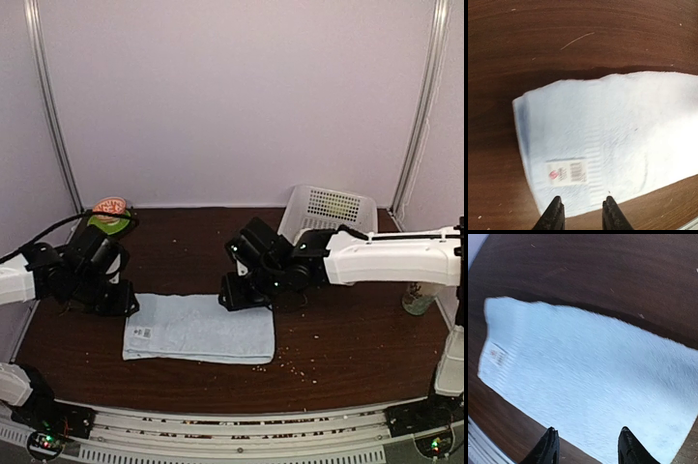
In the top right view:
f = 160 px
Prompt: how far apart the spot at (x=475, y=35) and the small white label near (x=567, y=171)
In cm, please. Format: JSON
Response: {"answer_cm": 22.3}

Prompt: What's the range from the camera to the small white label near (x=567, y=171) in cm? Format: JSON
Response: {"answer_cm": 18.5}

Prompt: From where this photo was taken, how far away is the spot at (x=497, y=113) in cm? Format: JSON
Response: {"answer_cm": 17.7}

